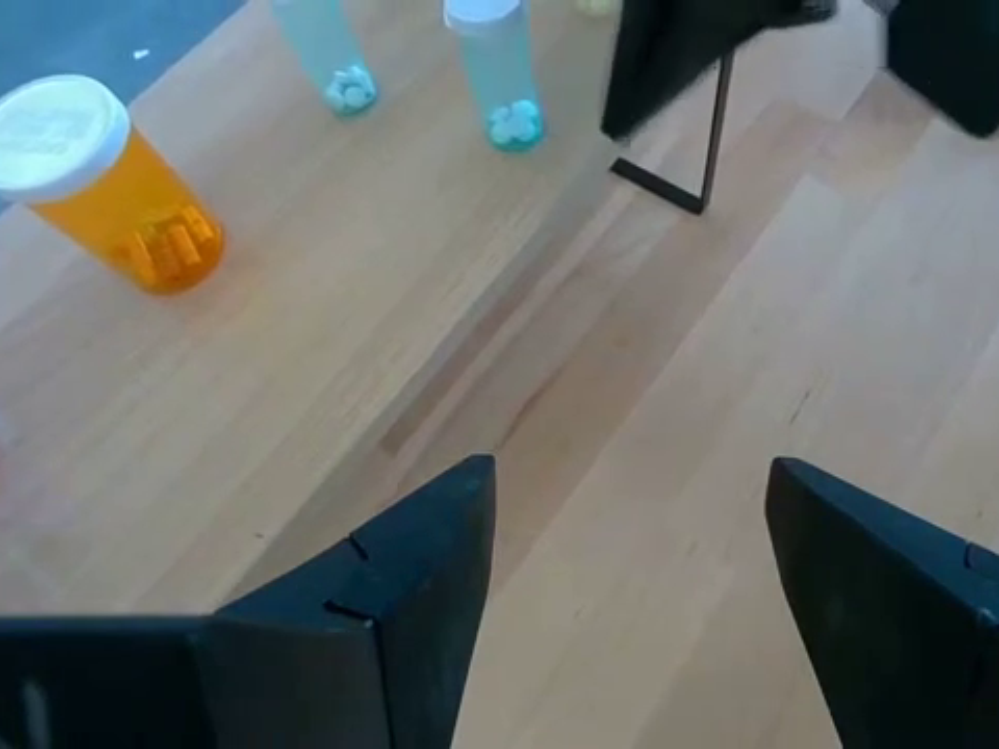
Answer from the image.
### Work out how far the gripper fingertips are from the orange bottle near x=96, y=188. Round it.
About 21 cm

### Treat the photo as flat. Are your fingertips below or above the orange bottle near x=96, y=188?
Below

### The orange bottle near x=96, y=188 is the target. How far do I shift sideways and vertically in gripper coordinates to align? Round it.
16 cm left and 4 cm up

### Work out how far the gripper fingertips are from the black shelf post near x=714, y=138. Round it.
About 31 cm

